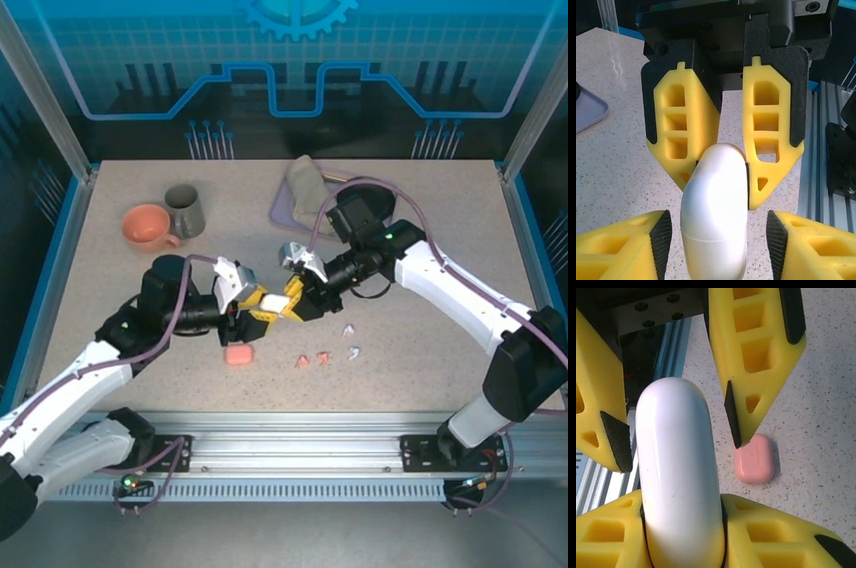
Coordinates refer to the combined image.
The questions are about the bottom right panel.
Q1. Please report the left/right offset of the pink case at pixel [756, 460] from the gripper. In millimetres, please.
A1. 81 mm to the right.

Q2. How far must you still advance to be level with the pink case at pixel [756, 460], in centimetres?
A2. 17.6 cm.

